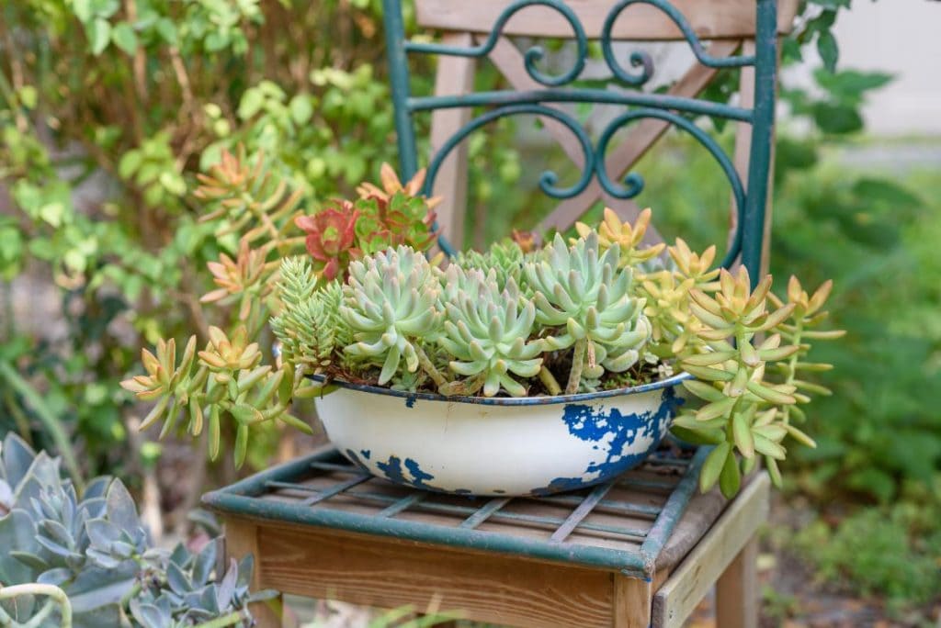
[INFO] the rusted rim of bowl located at (511, 398) length: 11.7 in
[INFO] the succulent arrangement located at (486, 319) depth (from camera): 44.6 in
[INFO] the trailing succulent stem located at (744, 377) breadth: 4.2 in
